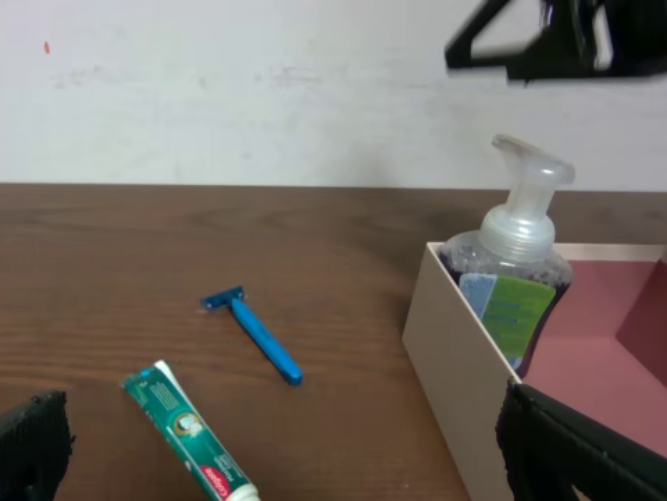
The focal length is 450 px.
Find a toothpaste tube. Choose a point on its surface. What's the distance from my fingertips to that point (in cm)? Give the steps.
Where the fingertips would meet: at (270, 411), depth ≈ 9.5 cm
Toothpaste tube: at (153, 388), depth ≈ 29.8 cm
Forward = object depth − fingertip depth = 29.8 − 9.5 = 20.3 cm
Right of the fingertips ≈ -7.9 cm
Down from the fingertips ≈ 5.7 cm
Total distance = √(forward² + right² + down²) = √(20.3² + (-7.9)² + 5.7²) = 22.5 cm
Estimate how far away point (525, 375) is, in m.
0.340
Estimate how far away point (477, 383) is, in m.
0.248
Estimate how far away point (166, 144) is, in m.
0.580
